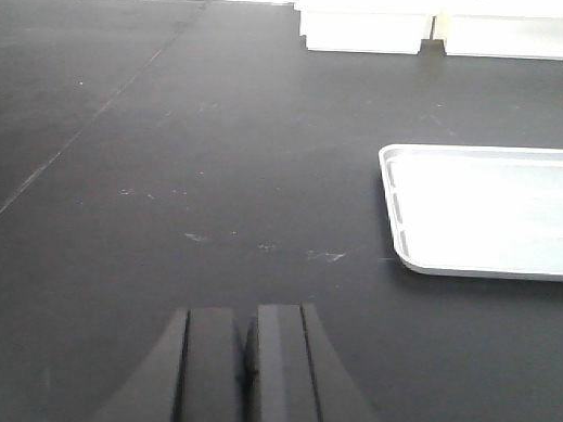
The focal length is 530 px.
Q: Taking pixel (521,366) as the reference, how far behind it is pixel (310,87) in depth?
A: 29.4 cm behind.
Q: Say the depth of pixel (333,64).
A: Pixel (333,64) sits about 62.4 cm away.
Q: Judging from the image, how far is pixel (310,87) from pixel (117,48)?
A: I get 27.2 cm.
Q: How far does pixel (117,48) lie from the point of view of this shot?
A: Close to 67.1 cm.
